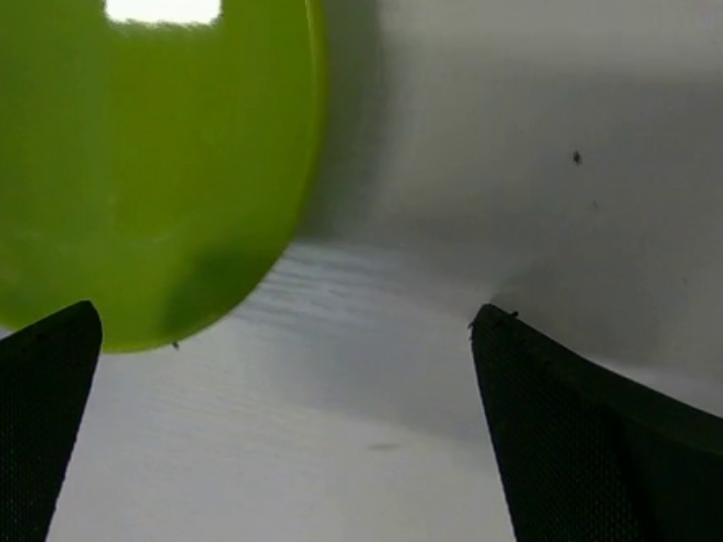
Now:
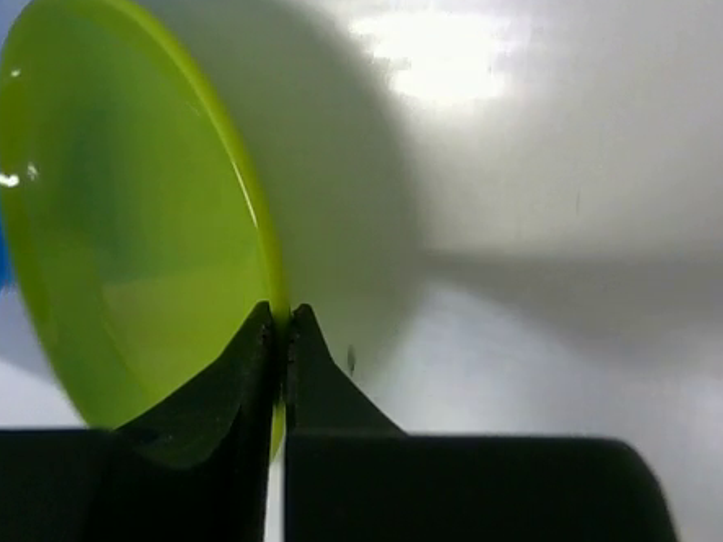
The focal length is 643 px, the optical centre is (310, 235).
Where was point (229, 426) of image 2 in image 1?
on the gripper
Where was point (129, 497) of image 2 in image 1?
on the gripper
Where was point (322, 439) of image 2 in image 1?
on the gripper
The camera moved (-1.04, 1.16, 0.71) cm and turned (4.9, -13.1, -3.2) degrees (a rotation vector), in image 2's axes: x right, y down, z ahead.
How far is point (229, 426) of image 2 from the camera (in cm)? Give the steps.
Same point in image 1: it moves with the camera, so can't triangulate
Depth by eye: about 7.9 cm
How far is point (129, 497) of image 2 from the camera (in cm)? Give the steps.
Same point in image 1: it moves with the camera, so can't triangulate
Depth by eye: about 3.7 cm
